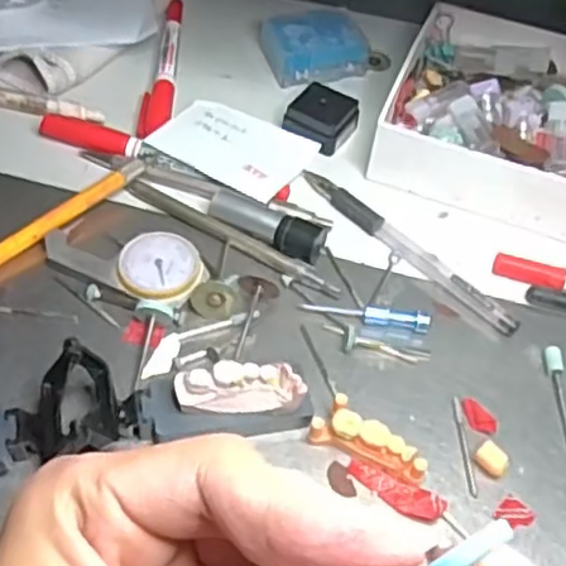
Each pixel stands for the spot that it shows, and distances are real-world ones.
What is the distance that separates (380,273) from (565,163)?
4.54 inches

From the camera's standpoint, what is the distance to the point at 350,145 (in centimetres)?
43.9

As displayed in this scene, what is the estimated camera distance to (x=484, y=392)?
340 millimetres

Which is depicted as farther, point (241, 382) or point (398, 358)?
point (398, 358)

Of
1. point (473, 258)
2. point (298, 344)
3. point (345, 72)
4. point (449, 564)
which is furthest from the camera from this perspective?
point (345, 72)

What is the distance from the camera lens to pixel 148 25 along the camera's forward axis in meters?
0.462

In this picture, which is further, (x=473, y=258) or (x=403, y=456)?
(x=473, y=258)

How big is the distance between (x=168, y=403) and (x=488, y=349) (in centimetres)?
14.8

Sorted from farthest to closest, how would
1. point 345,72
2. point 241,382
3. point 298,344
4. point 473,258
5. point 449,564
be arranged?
point 345,72, point 473,258, point 298,344, point 241,382, point 449,564

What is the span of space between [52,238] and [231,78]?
0.535ft

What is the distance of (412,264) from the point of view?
15.14 inches

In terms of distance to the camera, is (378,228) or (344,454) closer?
(344,454)

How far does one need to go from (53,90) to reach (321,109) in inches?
6.03

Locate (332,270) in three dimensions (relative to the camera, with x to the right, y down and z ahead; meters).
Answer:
(0.024, -0.006, 0.376)

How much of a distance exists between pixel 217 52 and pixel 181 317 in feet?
0.700

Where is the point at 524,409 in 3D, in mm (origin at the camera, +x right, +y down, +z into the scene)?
(103, 54, 336)

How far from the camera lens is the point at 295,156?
0.420m

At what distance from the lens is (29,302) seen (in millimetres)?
346

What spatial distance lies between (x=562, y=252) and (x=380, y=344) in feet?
0.373

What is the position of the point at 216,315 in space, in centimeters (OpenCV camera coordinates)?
(-3.0, 1.4, 34.8)

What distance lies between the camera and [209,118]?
43.2 centimetres

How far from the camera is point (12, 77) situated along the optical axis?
44.7 centimetres

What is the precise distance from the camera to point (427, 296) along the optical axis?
1.227 feet
